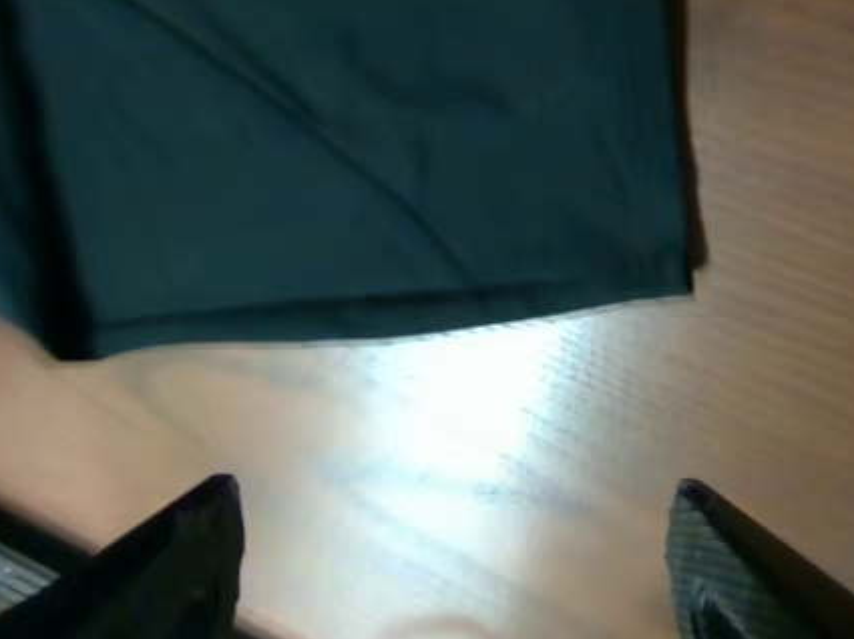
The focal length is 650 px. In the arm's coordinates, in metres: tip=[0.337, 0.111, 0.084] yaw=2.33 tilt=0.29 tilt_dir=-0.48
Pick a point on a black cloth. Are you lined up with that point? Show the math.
Black cloth: pixel (205, 135)
Spot straight below the gripper: (553, 252)
Offset right in the image ~ -0.105 m
Offset up in the image ~ 0.022 m
Image right, in the arm's axes = (cos(yaw), sin(yaw)) = (cos(2.33), sin(2.33)) = (-0.688, 0.725)
Image up, in the arm's axes = (-sin(yaw), cos(yaw)) = (-0.725, -0.688)
Move = offset right * image right + offset up * image up = -0.105 * (-0.688, 0.725) + 0.022 * (-0.725, -0.688) = (0.056, -0.091) m
Goal = tip + move = (0.337, 0.111) + (0.056, -0.091) = (0.393, 0.020) m
Distance to move = sqrt(0.056**2 + (-0.091)**2) = 0.107 m
Lined up (within 0.02 m)? 0.107 >= 0.02, so no
